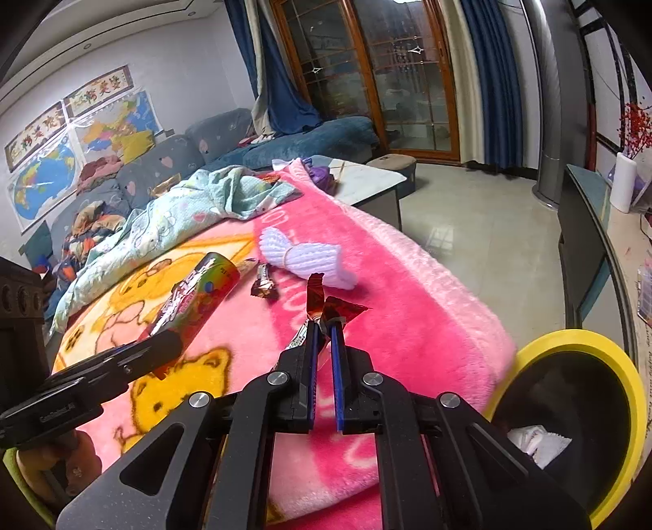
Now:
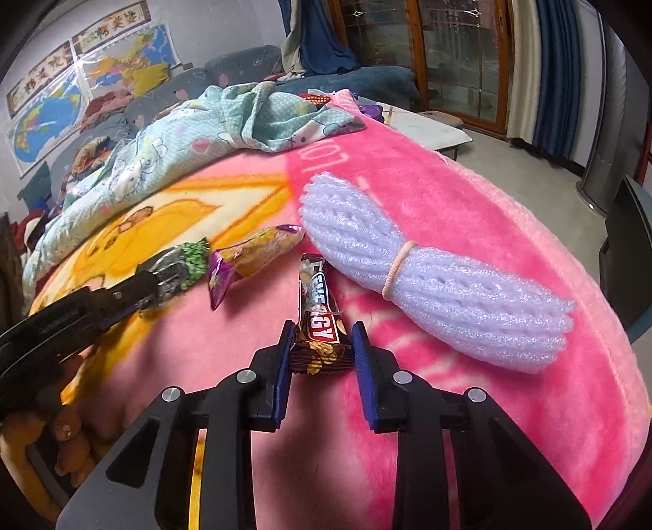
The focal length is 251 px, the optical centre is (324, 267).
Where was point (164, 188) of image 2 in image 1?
[177, 246]
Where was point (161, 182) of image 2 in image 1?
[174, 242]
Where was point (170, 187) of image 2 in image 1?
[182, 245]
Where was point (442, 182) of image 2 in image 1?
[335, 223]
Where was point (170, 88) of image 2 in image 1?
[156, 155]
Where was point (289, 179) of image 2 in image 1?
[255, 235]
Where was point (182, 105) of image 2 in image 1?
[180, 184]
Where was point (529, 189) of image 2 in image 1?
[485, 205]
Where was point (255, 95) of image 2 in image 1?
[231, 180]
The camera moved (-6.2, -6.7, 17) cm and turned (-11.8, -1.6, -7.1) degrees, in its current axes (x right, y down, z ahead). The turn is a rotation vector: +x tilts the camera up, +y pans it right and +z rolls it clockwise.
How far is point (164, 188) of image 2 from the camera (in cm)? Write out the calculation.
Same point in image 1: (177, 246)
Lens distortion: too large to triangulate
Depth ≈ 31.9 cm
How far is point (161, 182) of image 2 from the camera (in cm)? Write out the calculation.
Same point in image 1: (174, 242)
Lens distortion: too large to triangulate
Depth ≈ 30.8 cm
